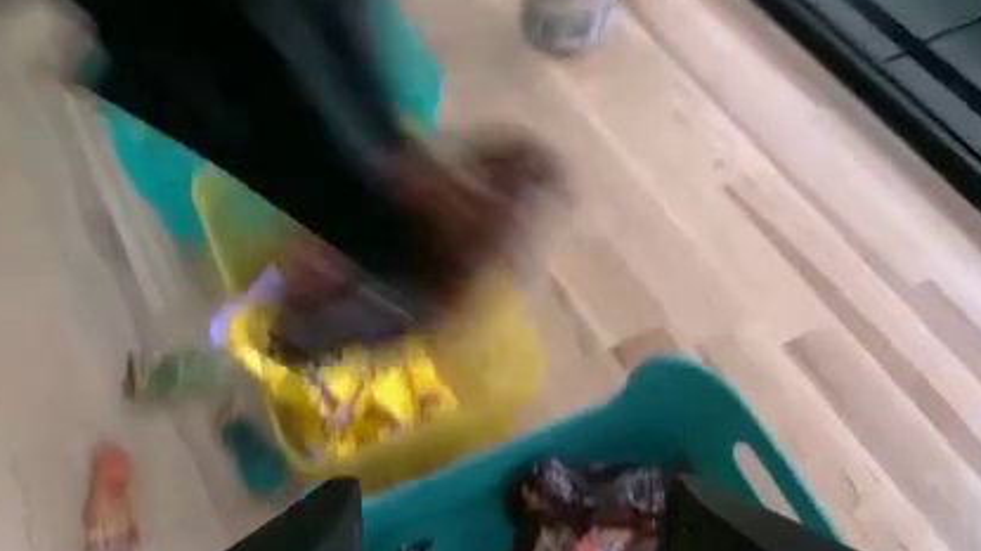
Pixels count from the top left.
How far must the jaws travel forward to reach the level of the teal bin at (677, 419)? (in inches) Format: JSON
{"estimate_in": 9.3}
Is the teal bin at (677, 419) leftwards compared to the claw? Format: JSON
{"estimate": false}
